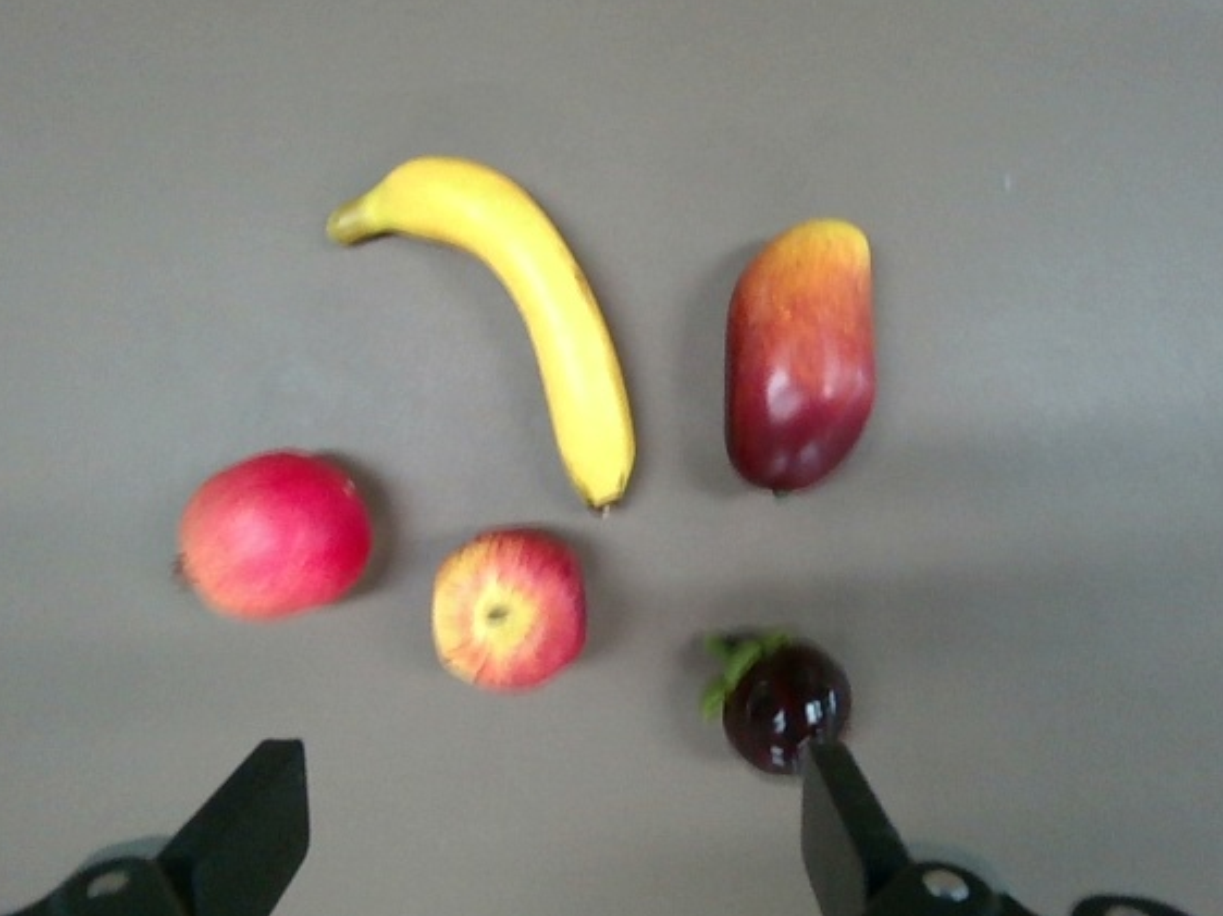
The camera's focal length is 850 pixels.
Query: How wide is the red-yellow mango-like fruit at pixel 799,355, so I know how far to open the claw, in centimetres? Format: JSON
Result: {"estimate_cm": 6.3}
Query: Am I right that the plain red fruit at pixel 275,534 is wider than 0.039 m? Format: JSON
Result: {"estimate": true}
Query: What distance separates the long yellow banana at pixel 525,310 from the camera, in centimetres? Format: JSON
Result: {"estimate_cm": 37.5}
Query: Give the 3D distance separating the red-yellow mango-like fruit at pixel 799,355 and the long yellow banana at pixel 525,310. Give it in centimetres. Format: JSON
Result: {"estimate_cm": 12.1}
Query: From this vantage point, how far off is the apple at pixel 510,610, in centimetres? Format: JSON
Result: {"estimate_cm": 35.4}
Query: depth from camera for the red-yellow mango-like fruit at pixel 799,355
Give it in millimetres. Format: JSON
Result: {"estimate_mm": 352}
